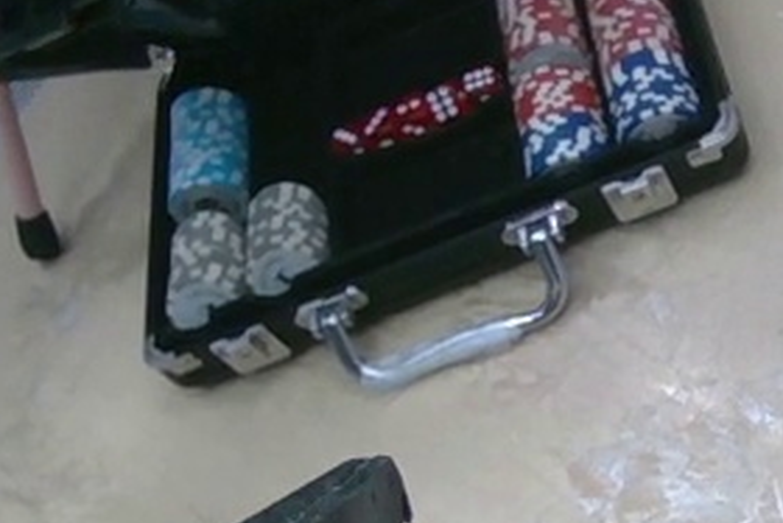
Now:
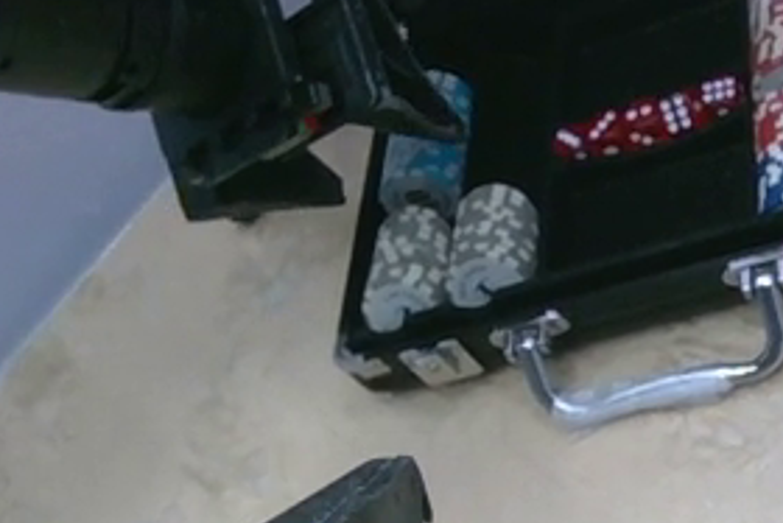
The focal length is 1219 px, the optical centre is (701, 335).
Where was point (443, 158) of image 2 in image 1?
[227, 166]
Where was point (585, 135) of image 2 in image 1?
[361, 132]
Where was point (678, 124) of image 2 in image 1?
[445, 113]
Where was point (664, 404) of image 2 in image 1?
[463, 357]
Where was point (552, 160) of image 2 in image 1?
[332, 157]
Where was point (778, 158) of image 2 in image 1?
[539, 128]
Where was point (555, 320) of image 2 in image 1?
[354, 295]
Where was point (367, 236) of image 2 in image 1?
[162, 245]
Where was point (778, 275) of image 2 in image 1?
[551, 229]
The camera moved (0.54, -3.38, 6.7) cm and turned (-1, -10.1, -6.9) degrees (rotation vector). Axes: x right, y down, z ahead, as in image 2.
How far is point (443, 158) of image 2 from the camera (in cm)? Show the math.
Match in image 1: (227, 166)
Lens distortion: small
Without the rotation = (227, 166) rotated by (1, 10.1, 6.9) degrees = (483, 112)
Shift in y = 112 - 158 = -46 px
Pixels from centre = 112 - 335 = -223 px
Depth = (focal length * move down - pixels from centre * move ahead) / shift = (1219 * (-3.38) - (-223) * 6.7) / (-46) = (-4120.22 - (-1494.1)) / (-46) = -2626.12 / (-46) = 57.1 cm
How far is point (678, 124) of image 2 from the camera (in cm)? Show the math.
Match in image 1: (445, 113)
Lens distortion: small
Without the rotation = (445, 113) rotated by (1, 10.1, 6.9) degrees = (692, 79)
Shift in y = 79 - 124 = -45 px
Pixels from centre = 79 - 335 = -256 px
Depth = (focal length * move down - pixels from centre * move ahead) / shift = (1219 * (-3.38) - (-256) * 6.7) / (-45) = (-4120.22 - (-1715.2)) / (-45) = -2405.02 / (-45) = 53.4 cm
